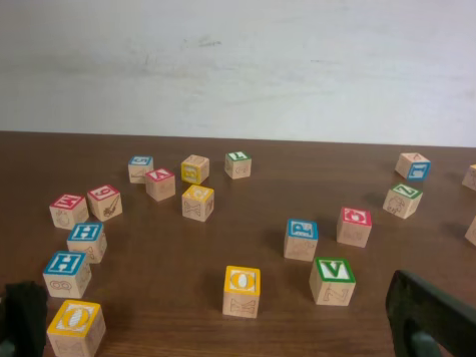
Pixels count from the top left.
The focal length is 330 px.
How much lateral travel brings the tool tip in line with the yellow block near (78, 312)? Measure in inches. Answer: Left by 4.0 in
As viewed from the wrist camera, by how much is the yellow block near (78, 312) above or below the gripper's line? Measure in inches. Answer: Down by 5.3 in
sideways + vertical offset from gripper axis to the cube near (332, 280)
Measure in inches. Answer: Right by 4.4 in / down by 5.3 in
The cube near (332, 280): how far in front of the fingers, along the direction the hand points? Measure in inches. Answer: 5.9 in
